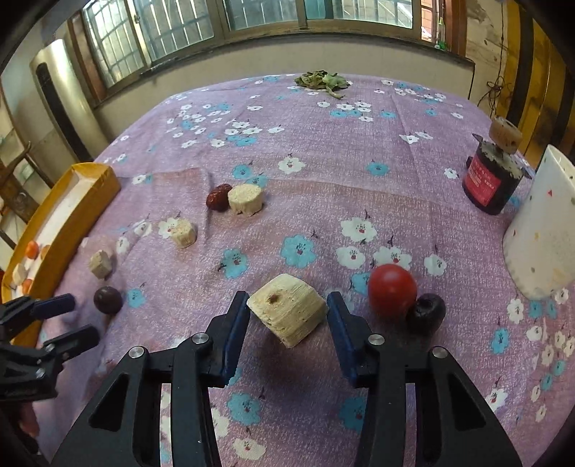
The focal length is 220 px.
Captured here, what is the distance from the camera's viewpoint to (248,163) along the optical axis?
222 mm

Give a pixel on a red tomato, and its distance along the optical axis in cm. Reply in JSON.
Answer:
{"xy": [391, 290], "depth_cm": 10.6}

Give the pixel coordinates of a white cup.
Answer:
(542, 229)

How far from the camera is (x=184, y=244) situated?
166 mm

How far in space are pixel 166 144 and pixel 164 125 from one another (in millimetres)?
105

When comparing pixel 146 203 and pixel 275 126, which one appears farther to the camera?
pixel 275 126

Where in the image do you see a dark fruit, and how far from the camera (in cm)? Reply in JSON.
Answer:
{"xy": [425, 313], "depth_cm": 9.9}

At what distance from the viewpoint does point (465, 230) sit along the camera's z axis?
0.142m

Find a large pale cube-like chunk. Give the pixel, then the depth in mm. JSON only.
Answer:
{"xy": [287, 307], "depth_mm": 97}

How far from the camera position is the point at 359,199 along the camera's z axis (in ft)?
0.569

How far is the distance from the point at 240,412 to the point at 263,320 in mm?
65

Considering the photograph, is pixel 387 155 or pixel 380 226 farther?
pixel 387 155

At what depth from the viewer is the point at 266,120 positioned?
11.20 inches

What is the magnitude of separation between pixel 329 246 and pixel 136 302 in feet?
0.508

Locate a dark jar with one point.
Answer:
(491, 183)

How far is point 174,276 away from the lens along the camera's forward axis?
153mm

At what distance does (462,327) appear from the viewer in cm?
10.2

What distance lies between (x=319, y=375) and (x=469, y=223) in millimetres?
175

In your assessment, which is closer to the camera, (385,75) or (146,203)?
(146,203)

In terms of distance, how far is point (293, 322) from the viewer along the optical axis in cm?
9.9

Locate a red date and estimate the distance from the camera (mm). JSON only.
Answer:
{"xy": [217, 195], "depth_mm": 175}

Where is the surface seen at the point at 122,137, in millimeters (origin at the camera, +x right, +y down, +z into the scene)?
(-412, -259, 398)

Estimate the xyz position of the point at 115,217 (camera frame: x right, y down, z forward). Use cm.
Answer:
(-21.1, -2.8, 21.4)
